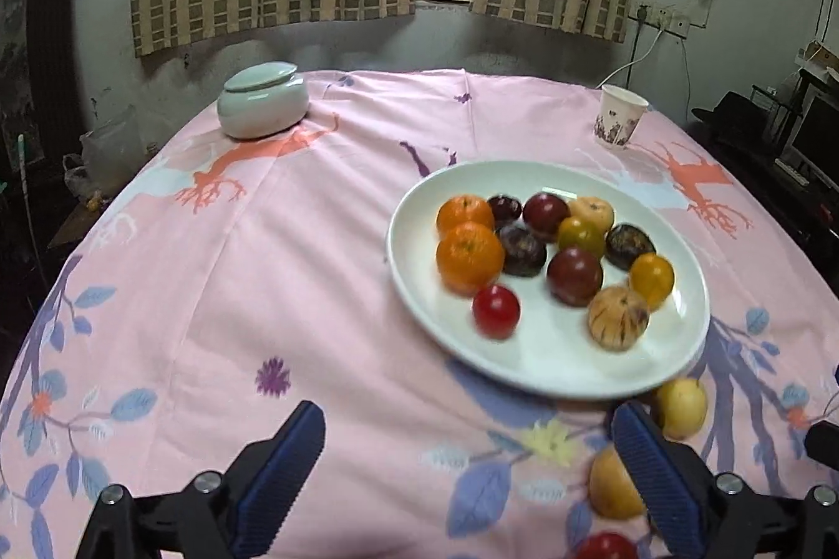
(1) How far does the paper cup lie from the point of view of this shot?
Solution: 45.1 cm.
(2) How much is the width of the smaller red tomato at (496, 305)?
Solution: 3.1 cm.
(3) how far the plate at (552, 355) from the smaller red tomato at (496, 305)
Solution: 5.1 cm.
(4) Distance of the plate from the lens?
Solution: 24.4 cm.
